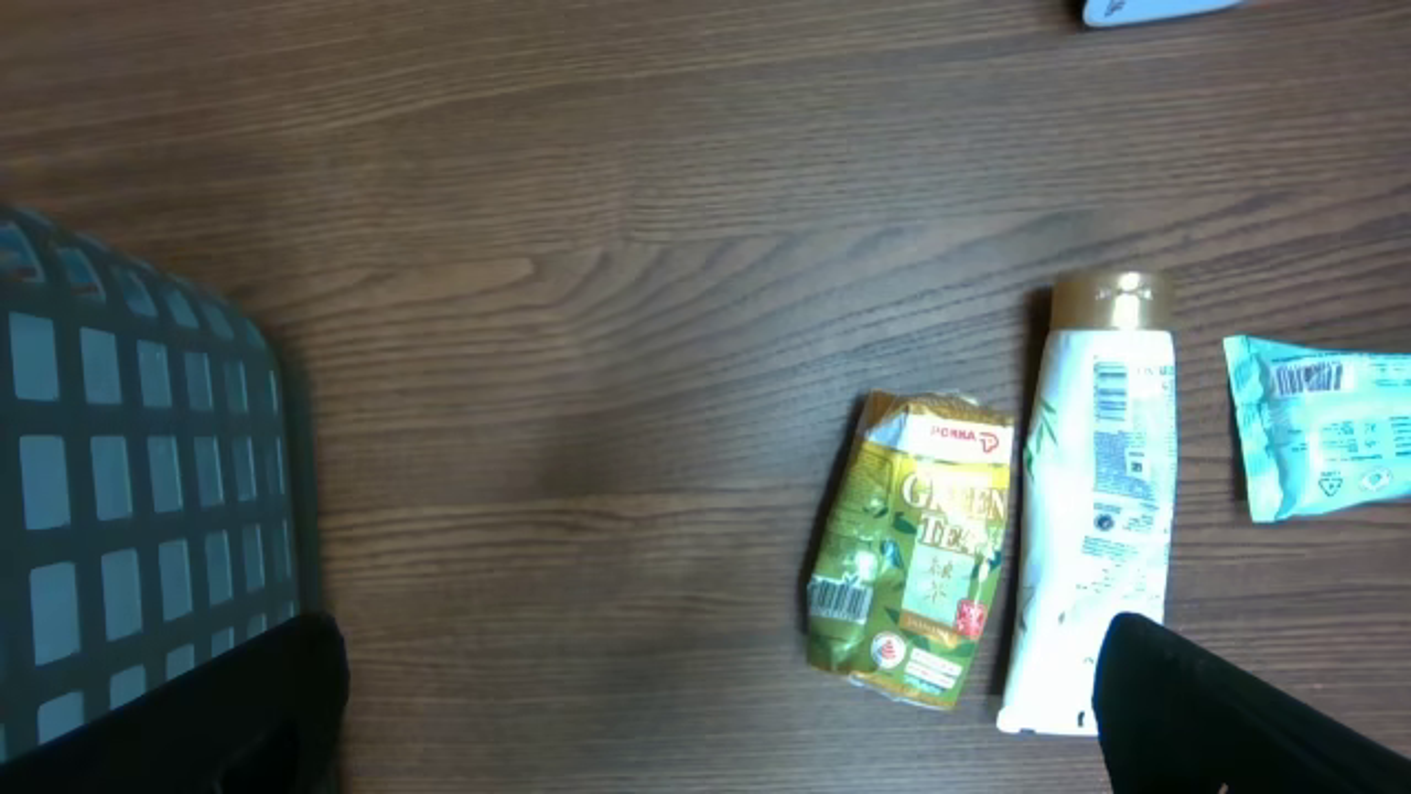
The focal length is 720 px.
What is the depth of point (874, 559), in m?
0.31
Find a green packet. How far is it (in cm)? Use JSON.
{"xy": [905, 581], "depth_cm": 31.0}
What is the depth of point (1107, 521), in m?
0.31
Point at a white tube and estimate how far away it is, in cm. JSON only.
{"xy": [1099, 451], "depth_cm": 30.5}
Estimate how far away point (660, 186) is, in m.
0.36
